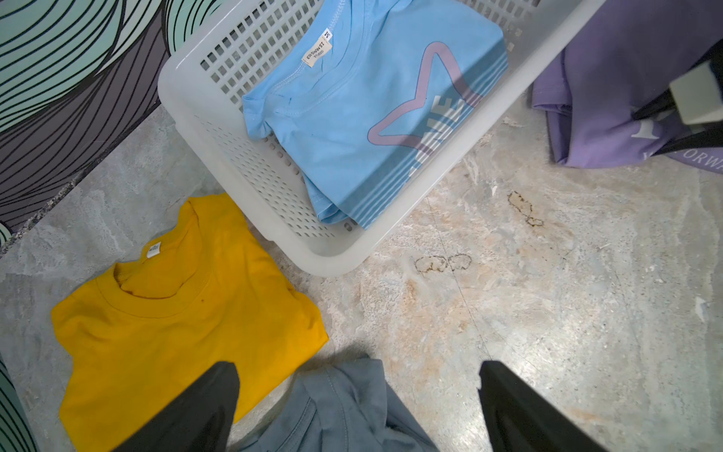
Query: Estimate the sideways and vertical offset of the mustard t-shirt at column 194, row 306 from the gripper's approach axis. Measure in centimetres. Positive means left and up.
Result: [18.6, -11.7]
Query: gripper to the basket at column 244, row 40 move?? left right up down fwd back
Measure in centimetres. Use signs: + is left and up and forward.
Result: [12.0, 13.3, 26.0]
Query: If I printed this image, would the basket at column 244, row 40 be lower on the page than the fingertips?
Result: no
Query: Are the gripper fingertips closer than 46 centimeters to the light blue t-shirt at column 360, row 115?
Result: yes
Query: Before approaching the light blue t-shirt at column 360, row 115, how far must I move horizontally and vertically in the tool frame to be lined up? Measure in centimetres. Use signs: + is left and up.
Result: [-0.2, 6.4]
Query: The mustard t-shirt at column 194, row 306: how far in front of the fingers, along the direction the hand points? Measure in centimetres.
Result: 15.6
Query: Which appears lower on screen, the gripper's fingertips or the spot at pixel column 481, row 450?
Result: the spot at pixel column 481, row 450
